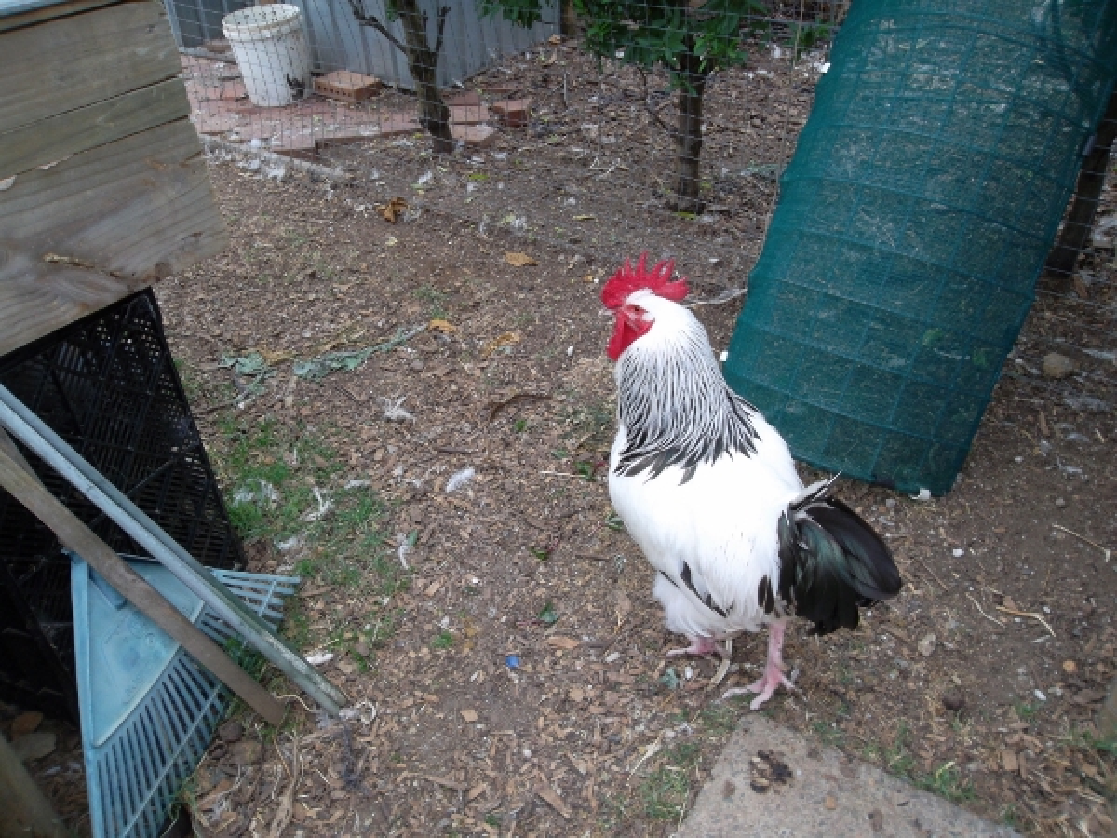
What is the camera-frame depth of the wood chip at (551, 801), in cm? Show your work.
Edges: (536, 784), (571, 815)
Real size across the line of sight ~ 5.6 cm
Size in the image = sqrt((571 - 536)**2 + (815 - 784)**2) = 47 px
Focal length ~ 870 px
Distance from the camera = focal length * real size / size in the image = 870 * 5.6 / 47 = 103.7 cm
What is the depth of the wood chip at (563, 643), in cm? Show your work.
Edges: (546, 640), (578, 644)
Real size across the line of sight ~ 4.6 cm
Size in the image = sqrt((578 - 546)**2 + (644 - 640)**2) = 32 px
Distance from the camera = focal length * real size / size in the image = 870 * 4.6 / 32 = 125.1 cm
